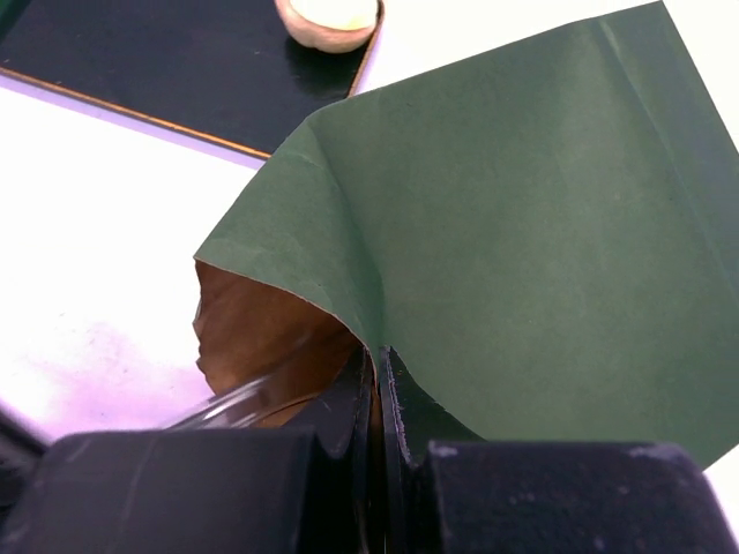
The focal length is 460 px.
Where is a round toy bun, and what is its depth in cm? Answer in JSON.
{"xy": [327, 25], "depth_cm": 33.5}
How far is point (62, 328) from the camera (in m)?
0.312
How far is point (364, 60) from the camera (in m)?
0.362
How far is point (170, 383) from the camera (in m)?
0.306
